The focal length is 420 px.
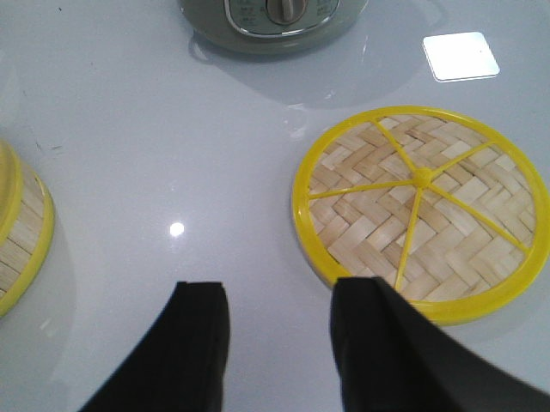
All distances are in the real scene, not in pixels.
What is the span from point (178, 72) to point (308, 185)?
243 mm

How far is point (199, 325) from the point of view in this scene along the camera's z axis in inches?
3.34

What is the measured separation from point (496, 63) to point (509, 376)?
19.95 inches

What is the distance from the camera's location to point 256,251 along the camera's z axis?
38.2 centimetres

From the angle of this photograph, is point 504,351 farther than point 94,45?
No

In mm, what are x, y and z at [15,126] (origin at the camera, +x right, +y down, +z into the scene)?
(-294, -80, 489)

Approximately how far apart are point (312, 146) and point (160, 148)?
0.165 metres

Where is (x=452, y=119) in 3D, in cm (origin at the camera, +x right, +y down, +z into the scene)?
(17.7, -7.5, 41.9)

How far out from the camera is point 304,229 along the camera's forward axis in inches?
14.47

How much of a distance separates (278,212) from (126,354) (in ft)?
0.578

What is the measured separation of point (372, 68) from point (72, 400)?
0.443m

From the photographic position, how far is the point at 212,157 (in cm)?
44.4

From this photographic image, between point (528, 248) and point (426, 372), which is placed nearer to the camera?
point (426, 372)

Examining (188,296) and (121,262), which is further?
(121,262)

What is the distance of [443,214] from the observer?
34.7cm

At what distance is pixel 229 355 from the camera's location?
0.333m

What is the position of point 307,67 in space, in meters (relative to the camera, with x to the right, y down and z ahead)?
(0.042, -0.154, 0.507)

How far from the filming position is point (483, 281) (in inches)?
12.99

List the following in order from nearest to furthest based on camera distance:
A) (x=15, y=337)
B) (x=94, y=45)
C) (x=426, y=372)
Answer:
1. (x=426, y=372)
2. (x=15, y=337)
3. (x=94, y=45)

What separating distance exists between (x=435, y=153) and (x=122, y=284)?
302 millimetres

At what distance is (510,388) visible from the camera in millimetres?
65

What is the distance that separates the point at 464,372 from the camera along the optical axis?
6.9 centimetres

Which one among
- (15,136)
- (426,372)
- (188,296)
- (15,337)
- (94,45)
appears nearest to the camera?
(426,372)
